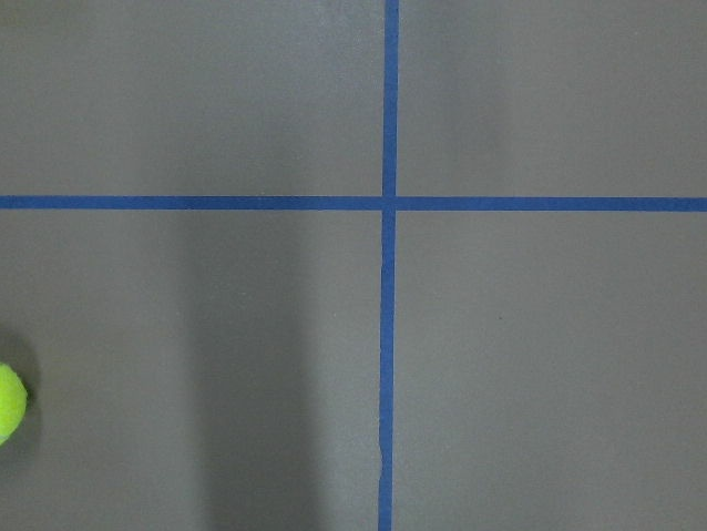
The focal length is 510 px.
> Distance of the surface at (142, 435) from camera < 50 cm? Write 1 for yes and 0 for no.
1
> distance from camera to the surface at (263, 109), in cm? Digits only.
38.0
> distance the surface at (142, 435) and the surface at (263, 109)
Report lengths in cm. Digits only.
26.4
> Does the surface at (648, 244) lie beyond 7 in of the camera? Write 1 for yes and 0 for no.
1
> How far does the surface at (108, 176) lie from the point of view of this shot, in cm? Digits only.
38.5
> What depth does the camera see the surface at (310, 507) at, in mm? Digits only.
390
